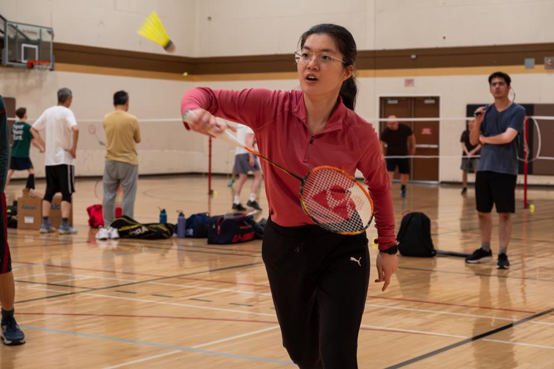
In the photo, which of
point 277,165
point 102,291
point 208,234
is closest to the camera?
point 277,165

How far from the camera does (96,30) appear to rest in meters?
26.7

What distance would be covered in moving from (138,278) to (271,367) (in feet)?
12.8

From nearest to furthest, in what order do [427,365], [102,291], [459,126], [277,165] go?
[277,165] < [427,365] < [102,291] < [459,126]

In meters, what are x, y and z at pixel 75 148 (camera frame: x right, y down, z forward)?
(-3.10, -0.55, 12.45)

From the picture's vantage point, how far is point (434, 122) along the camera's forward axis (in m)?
25.5

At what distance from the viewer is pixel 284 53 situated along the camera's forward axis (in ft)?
93.3

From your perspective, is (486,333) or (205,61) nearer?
(486,333)

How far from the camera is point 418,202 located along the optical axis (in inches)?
741

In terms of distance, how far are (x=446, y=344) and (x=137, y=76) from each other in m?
23.6

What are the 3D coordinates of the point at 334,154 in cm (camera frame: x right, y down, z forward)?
(26, -14, 366)

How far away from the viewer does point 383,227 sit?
3.87 metres

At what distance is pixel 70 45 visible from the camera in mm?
25938

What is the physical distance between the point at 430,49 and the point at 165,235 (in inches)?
615

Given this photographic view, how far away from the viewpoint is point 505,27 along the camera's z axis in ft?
80.2

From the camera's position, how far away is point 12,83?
79.5 ft

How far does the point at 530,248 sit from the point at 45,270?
21.8ft

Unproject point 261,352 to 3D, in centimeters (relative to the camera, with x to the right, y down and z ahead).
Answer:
(-11, 120, 579)

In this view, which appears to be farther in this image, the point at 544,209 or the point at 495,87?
the point at 544,209

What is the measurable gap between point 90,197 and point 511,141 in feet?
42.1

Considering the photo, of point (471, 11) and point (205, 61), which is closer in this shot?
point (471, 11)

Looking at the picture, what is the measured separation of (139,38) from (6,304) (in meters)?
23.0

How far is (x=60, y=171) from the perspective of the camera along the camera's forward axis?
40.9ft
